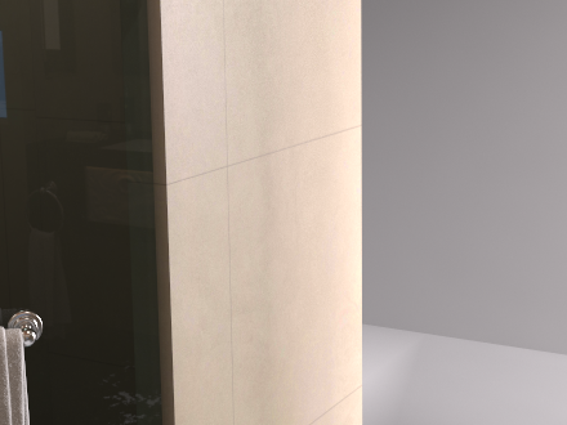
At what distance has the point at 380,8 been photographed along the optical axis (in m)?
4.68

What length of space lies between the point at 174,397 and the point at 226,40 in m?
0.66

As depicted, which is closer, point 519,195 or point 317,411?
point 317,411

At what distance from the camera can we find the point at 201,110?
6.72 feet

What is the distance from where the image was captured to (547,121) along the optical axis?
4.44 m

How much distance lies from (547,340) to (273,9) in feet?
9.03

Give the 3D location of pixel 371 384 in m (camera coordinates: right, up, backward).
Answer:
(0.33, -0.64, -4.29)

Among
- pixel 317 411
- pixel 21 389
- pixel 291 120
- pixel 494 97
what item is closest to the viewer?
pixel 21 389

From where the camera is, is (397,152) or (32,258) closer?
(397,152)

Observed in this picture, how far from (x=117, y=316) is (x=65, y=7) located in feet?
4.73

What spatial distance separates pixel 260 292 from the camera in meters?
2.30

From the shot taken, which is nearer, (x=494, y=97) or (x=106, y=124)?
(x=494, y=97)

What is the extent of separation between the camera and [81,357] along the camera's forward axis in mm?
5069

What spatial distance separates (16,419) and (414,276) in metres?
3.10

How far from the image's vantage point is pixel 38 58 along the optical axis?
5165mm

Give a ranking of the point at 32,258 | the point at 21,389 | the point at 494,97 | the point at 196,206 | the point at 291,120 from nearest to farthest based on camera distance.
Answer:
the point at 21,389, the point at 196,206, the point at 291,120, the point at 494,97, the point at 32,258

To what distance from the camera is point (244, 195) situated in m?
2.21

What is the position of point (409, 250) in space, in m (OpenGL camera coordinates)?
(0.52, -0.16, -4.82)

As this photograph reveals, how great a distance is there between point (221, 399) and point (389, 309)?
2.78 metres

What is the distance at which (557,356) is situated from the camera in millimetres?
4575

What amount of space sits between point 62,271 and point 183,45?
3276mm

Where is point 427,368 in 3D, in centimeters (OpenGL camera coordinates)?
(55, -60, -445)

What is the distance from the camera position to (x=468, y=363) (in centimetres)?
450
